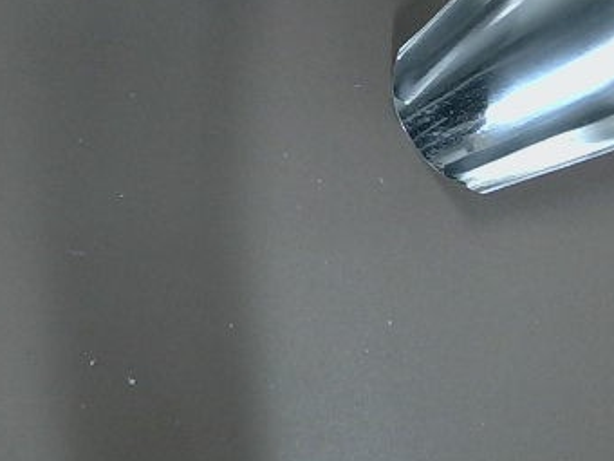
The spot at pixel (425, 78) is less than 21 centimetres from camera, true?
No.
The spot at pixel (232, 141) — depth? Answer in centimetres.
About 36.5 centimetres.
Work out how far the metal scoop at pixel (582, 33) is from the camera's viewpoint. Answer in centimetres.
About 32.9 centimetres.
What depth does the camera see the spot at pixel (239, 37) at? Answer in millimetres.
About 359 millimetres.
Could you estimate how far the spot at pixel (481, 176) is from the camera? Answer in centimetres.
About 35.0 centimetres.
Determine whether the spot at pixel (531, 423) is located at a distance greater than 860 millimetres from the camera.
No.
